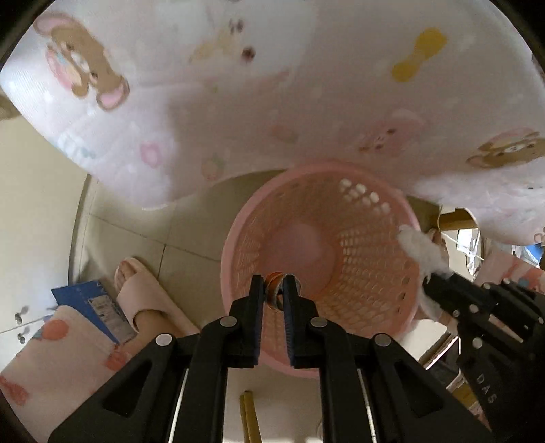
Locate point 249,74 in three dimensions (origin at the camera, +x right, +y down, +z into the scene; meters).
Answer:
(-0.010, -0.071, 0.078)

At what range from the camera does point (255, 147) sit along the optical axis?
16.9cm

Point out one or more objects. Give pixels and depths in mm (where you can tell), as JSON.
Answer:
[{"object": "cartoon bear cloth", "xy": [238, 102], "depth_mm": 104}, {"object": "blue packet", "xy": [92, 307]}, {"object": "pink perforated basket", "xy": [371, 245], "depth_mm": 309}]

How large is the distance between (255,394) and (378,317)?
0.370 metres

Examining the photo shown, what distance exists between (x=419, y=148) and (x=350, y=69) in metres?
0.088

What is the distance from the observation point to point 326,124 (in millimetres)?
118

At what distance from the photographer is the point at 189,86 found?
87 millimetres

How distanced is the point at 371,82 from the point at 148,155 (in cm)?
16.4

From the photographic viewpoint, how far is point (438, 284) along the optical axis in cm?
10.5

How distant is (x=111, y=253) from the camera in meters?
0.382

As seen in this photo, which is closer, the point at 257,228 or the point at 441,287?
the point at 441,287

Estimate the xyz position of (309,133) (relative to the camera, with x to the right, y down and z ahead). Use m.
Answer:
(0.027, -0.066, 0.135)

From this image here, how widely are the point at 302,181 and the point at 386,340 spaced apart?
0.184m

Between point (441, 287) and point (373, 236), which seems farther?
point (373, 236)

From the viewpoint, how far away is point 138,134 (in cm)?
12.2

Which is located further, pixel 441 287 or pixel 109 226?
pixel 109 226

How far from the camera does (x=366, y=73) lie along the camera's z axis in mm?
64

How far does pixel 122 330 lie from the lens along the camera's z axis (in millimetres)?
324
